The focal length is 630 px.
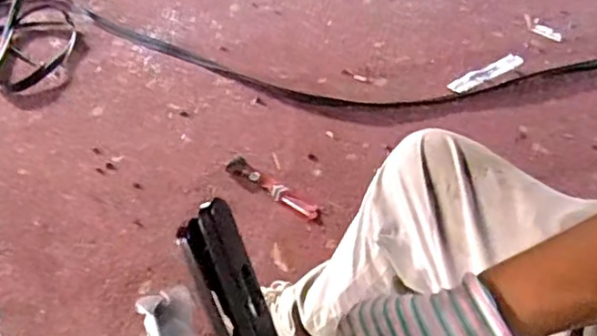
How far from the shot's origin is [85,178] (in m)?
1.426

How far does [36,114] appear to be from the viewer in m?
1.573

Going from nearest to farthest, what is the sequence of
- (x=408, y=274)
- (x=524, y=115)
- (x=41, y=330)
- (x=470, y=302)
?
(x=470, y=302)
(x=408, y=274)
(x=41, y=330)
(x=524, y=115)

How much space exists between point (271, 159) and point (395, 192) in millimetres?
771

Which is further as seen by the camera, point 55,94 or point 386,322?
point 55,94

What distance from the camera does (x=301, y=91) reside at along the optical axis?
1.611m

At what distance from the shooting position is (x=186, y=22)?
6.064 ft

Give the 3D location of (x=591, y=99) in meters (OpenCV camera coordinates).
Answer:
(0.750, -0.174, 1.600)

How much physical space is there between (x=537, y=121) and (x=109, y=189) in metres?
1.031

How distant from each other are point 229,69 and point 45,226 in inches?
24.48

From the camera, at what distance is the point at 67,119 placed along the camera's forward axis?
158.1 cm

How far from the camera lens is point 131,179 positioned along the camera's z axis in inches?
56.22

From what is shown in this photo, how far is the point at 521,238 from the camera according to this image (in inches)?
22.47

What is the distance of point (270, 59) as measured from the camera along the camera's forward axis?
5.528 feet

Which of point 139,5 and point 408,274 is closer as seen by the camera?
point 408,274

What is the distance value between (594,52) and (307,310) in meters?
1.221

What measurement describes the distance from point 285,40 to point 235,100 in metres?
0.279

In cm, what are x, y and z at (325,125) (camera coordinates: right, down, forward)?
(6.5, -10.4, 152.8)

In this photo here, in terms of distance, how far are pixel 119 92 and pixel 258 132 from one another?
0.405 m

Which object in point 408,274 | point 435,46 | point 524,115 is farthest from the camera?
point 435,46

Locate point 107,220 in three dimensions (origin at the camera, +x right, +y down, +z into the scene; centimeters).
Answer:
(-40.7, 11.3, 133.9)

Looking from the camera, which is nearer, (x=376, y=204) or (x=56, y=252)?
(x=376, y=204)

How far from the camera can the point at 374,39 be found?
1764mm
